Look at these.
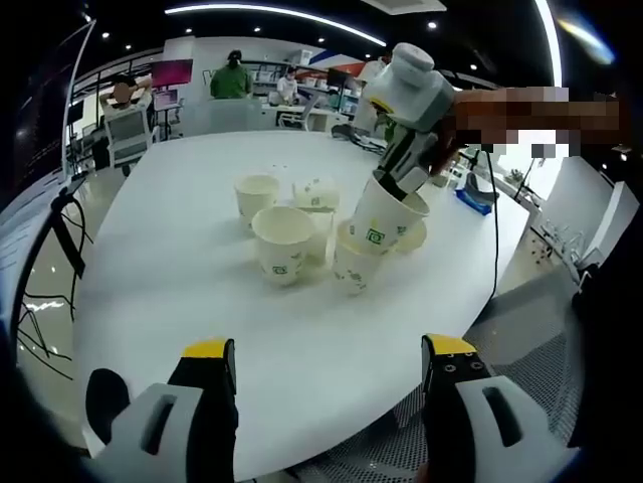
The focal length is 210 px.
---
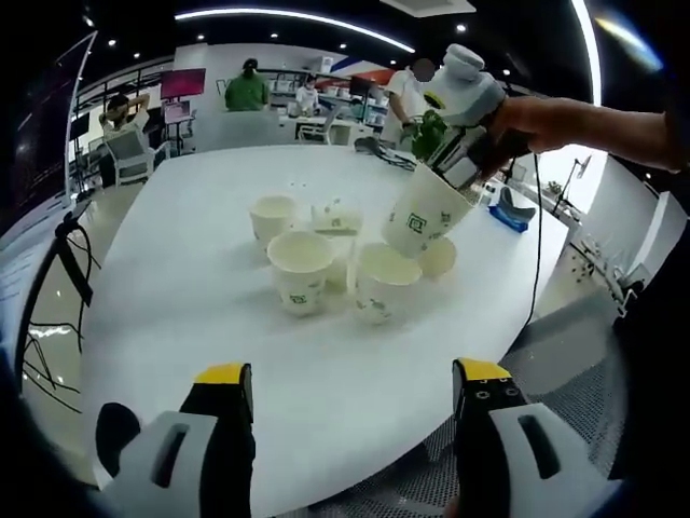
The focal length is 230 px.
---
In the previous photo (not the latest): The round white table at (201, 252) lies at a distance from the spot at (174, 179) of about 326 mm.
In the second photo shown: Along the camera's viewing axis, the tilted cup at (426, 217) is 203 mm out.
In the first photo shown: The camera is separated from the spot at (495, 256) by 441 mm.
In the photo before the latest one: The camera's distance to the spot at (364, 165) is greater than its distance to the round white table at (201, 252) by 486 mm.
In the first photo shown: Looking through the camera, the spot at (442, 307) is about 288 mm away.
